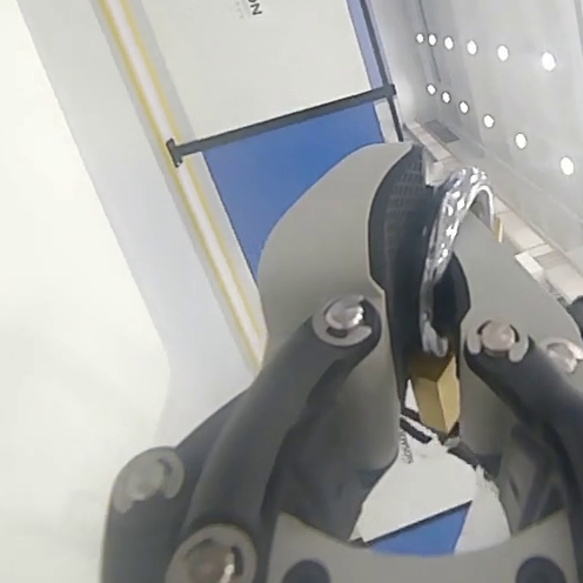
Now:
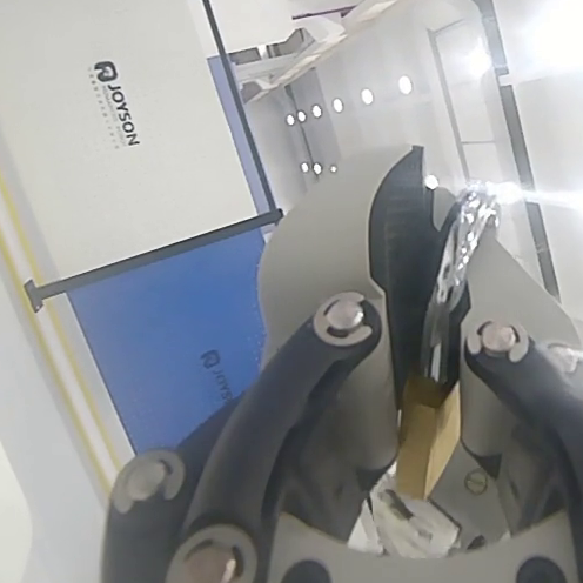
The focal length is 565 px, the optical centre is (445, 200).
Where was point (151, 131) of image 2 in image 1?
[273, 0]
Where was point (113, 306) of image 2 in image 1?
[244, 167]
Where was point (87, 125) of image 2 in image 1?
out of view
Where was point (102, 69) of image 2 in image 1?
out of view
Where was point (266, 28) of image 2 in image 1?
out of view
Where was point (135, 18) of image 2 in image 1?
out of view
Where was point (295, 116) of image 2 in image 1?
out of view
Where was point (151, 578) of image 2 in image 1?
on the gripper
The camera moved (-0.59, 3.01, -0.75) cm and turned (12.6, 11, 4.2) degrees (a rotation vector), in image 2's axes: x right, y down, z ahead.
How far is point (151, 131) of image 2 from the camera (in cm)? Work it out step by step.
In image 1: (273, 0)
Lens distortion: small
Without the rotation = (273, 0) rotated by (-12.6, -11, -4.2) degrees = (147, 139)
Disparity in y = 139 − 131 = 8 px, too small to triangulate
Depth ≈ 270.2 cm
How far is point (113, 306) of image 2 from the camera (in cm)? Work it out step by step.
In image 1: (244, 167)
Lens distortion: too large to triangulate
Depth ≈ 270.9 cm
